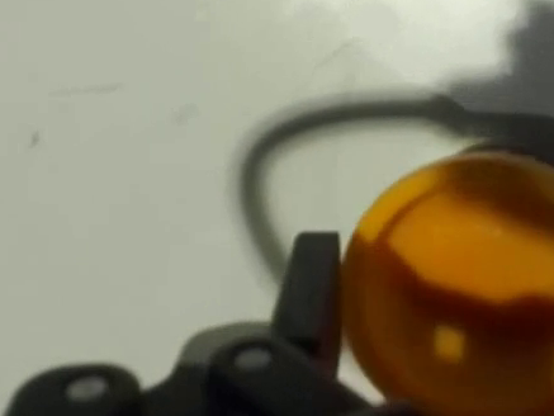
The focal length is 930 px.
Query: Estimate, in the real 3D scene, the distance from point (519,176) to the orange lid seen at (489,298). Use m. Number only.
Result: 0.023
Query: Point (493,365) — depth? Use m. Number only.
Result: 0.168
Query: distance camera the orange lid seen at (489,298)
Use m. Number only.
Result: 0.166
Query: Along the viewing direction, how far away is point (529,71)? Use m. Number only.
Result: 0.199
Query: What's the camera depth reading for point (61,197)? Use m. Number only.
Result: 0.243
